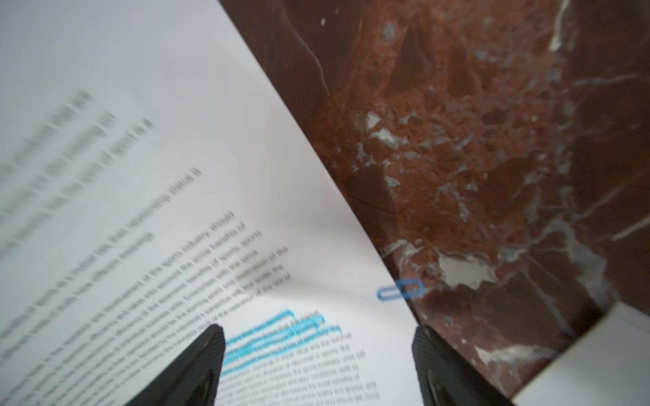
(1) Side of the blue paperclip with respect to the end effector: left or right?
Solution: Right
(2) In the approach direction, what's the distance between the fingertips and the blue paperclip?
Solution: 1.6cm
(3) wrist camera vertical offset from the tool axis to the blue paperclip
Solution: 0.5cm up
